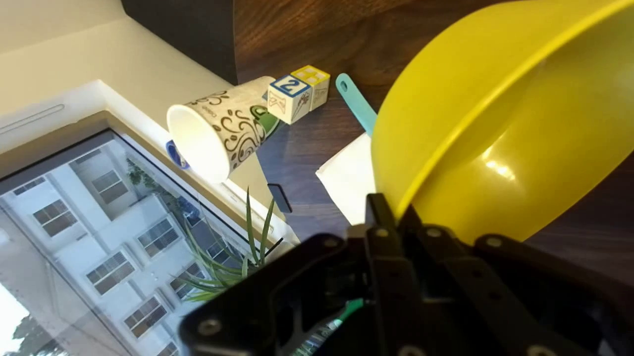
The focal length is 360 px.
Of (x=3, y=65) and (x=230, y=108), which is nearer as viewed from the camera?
(x=230, y=108)

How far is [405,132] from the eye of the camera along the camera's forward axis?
14.5 cm

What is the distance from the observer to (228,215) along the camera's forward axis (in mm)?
1096

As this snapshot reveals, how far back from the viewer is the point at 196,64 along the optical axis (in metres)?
1.31

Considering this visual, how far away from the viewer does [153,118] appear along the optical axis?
1.10 metres

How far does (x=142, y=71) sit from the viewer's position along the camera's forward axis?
1.23 meters

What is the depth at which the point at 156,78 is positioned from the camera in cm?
121.9

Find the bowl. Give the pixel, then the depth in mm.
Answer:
[446,89], 129 mm

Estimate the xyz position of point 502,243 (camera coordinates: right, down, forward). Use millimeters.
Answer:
(60, 21, 119)

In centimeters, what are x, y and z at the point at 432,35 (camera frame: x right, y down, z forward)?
(8.6, -11.0, 27.8)

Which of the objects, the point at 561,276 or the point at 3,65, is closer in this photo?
the point at 561,276

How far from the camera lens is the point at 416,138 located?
13.5 centimetres

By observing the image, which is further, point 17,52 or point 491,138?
point 17,52

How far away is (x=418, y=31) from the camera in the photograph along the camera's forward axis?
0.28 metres

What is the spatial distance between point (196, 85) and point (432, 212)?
3.856 ft

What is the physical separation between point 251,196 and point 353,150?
2.009ft

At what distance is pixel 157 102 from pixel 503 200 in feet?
3.78

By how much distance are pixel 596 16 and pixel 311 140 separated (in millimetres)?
340
